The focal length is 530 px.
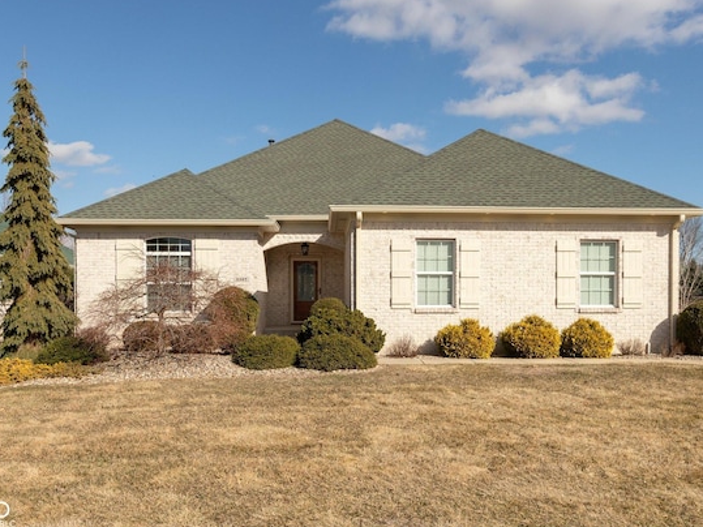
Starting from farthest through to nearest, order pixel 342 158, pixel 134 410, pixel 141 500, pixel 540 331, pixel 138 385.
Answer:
pixel 342 158
pixel 540 331
pixel 138 385
pixel 134 410
pixel 141 500

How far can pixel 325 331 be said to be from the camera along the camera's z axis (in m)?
11.5

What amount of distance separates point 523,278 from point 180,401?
8.40 metres

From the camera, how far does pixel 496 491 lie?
453 centimetres

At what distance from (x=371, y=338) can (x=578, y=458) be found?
22.4 feet

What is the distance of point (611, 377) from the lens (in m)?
9.71

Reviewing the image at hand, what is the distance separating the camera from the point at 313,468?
5.12 meters

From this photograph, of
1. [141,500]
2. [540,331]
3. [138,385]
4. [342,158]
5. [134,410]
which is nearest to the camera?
[141,500]

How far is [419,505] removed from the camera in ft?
14.0

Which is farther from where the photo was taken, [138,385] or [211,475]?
[138,385]

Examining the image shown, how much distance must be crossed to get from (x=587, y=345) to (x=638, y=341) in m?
1.65

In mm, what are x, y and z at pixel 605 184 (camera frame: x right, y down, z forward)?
(6617, -2054, 13483)

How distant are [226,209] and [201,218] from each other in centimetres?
74

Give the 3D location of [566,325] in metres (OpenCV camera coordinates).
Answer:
(5.27, 1.52, 12.75)

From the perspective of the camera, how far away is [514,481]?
4.73m

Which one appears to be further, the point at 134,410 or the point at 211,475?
the point at 134,410

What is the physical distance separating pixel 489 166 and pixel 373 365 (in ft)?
21.6

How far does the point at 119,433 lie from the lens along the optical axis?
641 cm

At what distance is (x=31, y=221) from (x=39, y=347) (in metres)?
2.90

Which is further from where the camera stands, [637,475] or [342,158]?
[342,158]

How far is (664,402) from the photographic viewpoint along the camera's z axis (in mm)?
7717

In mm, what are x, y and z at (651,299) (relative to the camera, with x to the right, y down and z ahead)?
(7462, 891, 12867)

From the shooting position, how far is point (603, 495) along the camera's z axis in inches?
173
